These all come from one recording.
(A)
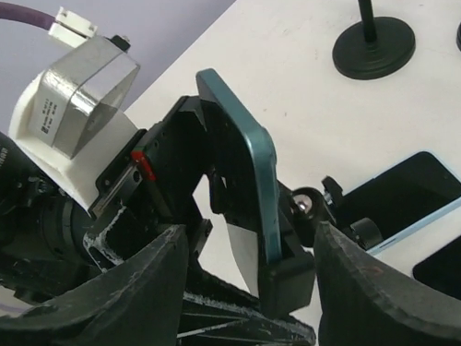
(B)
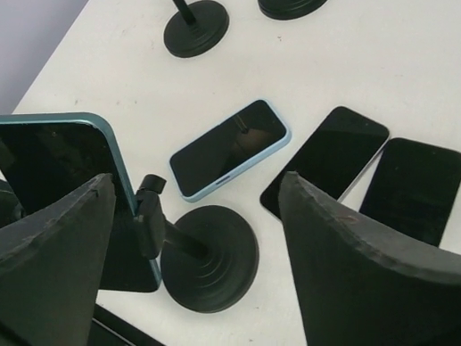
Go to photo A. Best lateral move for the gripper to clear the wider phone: left.
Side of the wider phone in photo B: left.
